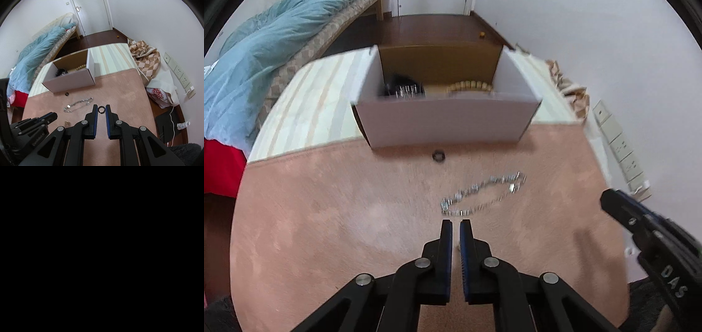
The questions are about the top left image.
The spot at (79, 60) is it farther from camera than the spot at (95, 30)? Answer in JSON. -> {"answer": false}
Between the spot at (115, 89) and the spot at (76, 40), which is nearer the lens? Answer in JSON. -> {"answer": "spot at (115, 89)"}
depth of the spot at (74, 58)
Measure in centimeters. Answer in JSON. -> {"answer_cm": 29.0}
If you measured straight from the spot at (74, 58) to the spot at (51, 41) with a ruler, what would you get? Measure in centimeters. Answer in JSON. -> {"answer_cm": 71.8}
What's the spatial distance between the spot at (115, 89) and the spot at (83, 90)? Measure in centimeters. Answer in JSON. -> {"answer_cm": 10.2}
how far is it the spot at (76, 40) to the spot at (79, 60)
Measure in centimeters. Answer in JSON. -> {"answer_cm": 214.6}
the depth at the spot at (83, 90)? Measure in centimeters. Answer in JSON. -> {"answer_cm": 24.9}
